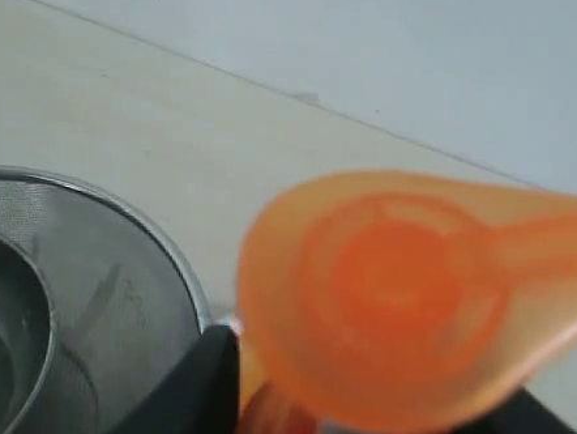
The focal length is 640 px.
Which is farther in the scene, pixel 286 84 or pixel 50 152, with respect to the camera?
pixel 286 84

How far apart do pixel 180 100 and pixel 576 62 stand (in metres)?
0.295

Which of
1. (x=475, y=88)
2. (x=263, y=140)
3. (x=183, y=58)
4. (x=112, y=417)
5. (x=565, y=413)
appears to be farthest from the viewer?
(x=183, y=58)

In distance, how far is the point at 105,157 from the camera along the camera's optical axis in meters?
0.470

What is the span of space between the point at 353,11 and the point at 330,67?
0.180 ft

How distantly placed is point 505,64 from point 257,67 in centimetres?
19.9

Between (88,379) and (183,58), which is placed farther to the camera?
(183,58)

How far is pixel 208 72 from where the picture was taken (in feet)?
1.787

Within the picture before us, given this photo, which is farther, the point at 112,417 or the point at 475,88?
the point at 475,88

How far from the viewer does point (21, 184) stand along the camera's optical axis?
13.73 inches

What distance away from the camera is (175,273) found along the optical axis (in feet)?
1.056

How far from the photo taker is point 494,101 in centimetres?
45.3

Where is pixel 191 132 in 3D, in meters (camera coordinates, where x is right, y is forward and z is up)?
(-0.074, 0.495, 0.064)

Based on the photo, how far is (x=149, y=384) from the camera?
1.088 feet

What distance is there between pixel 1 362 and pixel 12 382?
1.2cm

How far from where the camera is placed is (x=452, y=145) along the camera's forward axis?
1.639 feet

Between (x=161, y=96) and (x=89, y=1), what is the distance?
11.0 centimetres

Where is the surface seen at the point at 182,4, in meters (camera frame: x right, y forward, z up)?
(-0.083, 0.510, 0.167)

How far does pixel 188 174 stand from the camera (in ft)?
1.533

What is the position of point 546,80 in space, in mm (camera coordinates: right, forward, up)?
(175, 424, 93)

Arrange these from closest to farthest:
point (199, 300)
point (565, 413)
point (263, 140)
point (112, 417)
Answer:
point (199, 300) < point (112, 417) < point (565, 413) < point (263, 140)

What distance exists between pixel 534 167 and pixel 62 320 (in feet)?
1.134

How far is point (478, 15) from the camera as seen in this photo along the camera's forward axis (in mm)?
410
